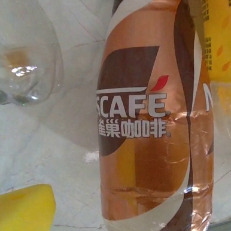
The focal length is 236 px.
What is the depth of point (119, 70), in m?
0.100
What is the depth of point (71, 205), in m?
0.163
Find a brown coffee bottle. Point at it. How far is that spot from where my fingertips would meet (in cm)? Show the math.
Where the fingertips would meet: pixel (150, 196), depth ≈ 9.3 cm
Brown coffee bottle: pixel (152, 142), depth ≈ 9.6 cm
Forward = object depth - fingertip depth = 9.6 - 9.3 = 0.3 cm
Right of the fingertips ≈ 0.1 cm
Down from the fingertips ≈ -2.1 cm
Distance = sqrt(forward^2 + right^2 + down^2) = sqrt(0.3^2 + 0.1^2 + (-2.1)^2) = 2.1 cm
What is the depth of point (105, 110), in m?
0.104
